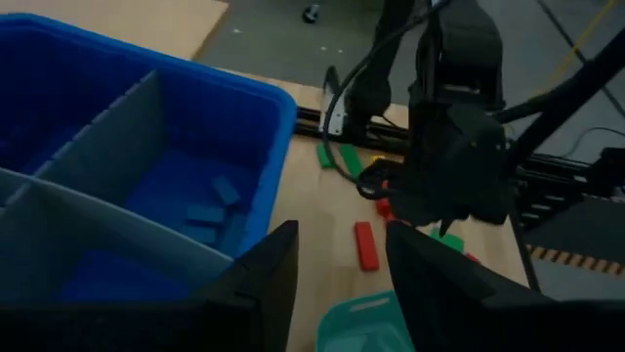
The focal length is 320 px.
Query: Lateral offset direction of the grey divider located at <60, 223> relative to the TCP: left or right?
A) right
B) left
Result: B
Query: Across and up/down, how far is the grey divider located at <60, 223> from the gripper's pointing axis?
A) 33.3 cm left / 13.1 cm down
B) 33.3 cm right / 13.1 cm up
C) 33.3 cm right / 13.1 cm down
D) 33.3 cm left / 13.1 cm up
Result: A
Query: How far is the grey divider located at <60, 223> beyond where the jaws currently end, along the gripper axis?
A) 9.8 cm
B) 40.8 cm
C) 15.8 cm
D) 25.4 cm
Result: D
